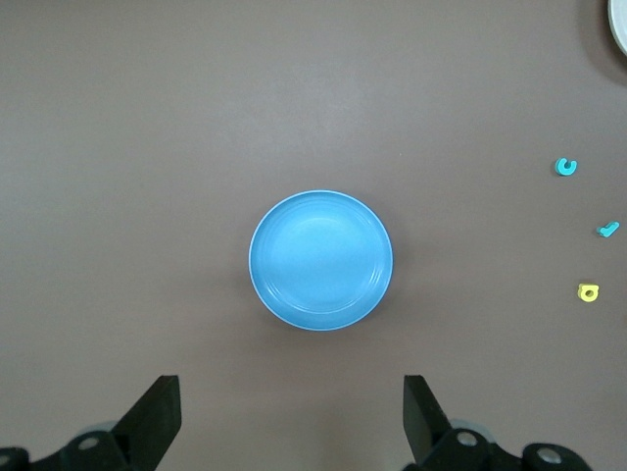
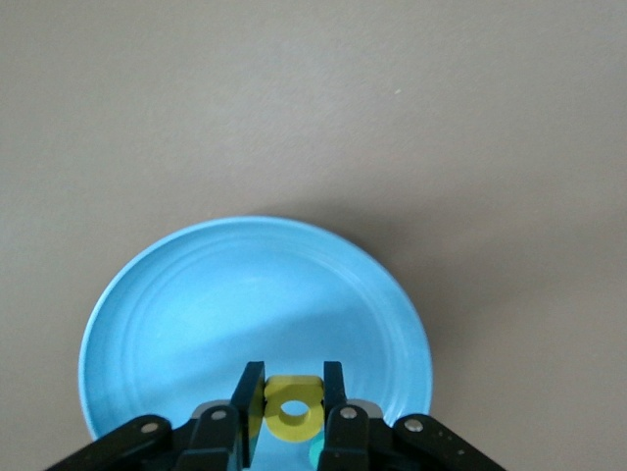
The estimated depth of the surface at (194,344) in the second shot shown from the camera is 22.9 cm.
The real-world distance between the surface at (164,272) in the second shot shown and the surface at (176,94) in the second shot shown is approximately 9.9 cm.
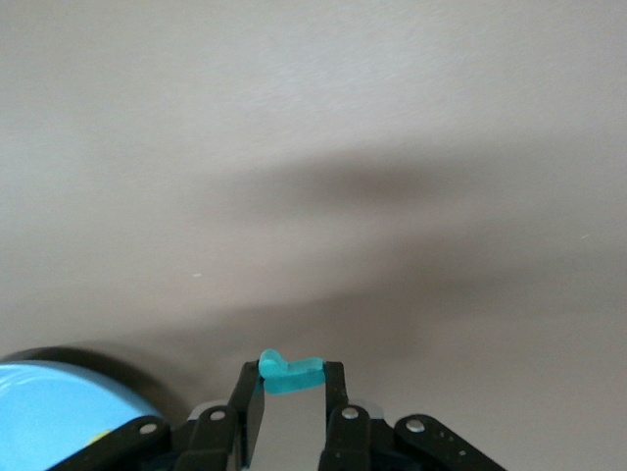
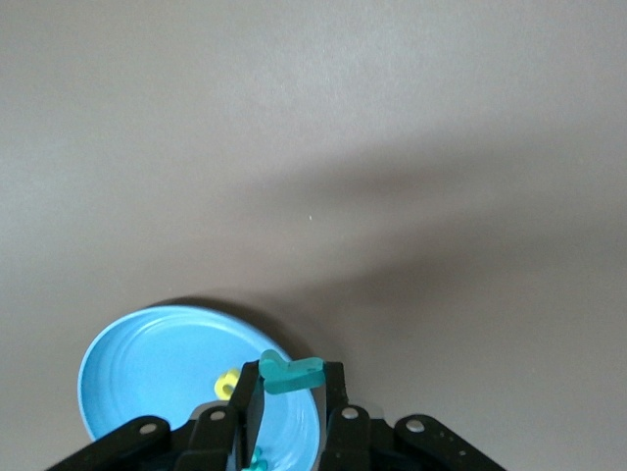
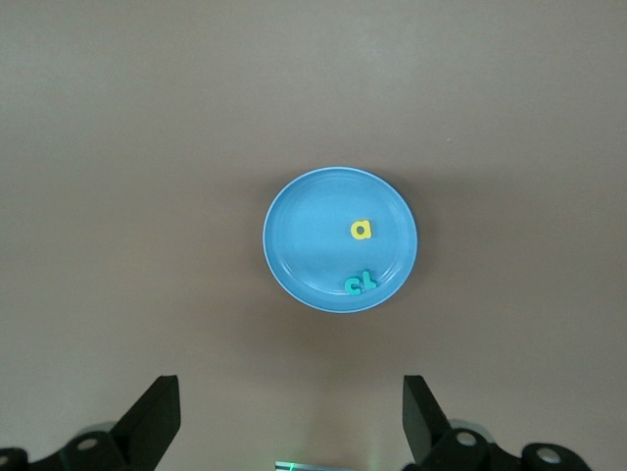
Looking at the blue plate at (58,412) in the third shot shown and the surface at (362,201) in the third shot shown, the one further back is the blue plate at (58,412) in the third shot shown.
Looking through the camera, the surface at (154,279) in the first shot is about 55.4 cm away.
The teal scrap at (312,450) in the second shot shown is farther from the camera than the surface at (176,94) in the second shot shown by 3.2 cm.
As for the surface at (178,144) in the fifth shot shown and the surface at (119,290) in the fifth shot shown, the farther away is the surface at (119,290) in the fifth shot shown.
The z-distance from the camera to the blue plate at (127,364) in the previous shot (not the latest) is 31.4 cm.
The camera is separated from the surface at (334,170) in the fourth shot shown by 25.1 cm.
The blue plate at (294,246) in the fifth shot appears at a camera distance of 51.5 cm.
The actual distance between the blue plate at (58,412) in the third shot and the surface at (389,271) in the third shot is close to 25.2 cm.
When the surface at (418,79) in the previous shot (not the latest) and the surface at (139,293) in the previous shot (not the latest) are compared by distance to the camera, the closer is the surface at (418,79) in the previous shot (not the latest).
